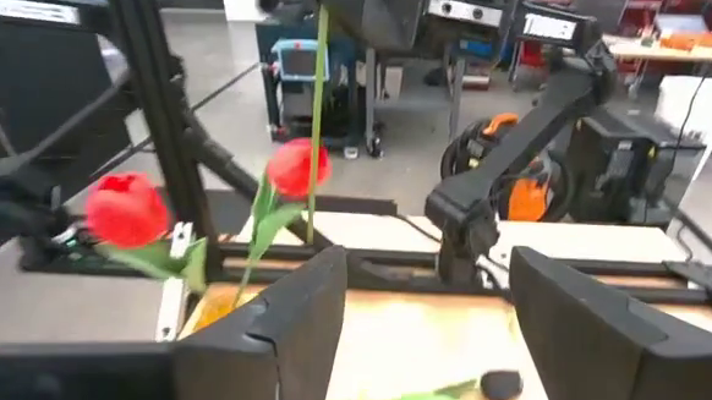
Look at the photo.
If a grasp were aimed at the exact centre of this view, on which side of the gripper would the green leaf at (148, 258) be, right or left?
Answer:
left
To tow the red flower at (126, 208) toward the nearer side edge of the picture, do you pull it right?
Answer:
no
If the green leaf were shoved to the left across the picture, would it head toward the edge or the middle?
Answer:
the edge
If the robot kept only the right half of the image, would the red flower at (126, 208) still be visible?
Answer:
no
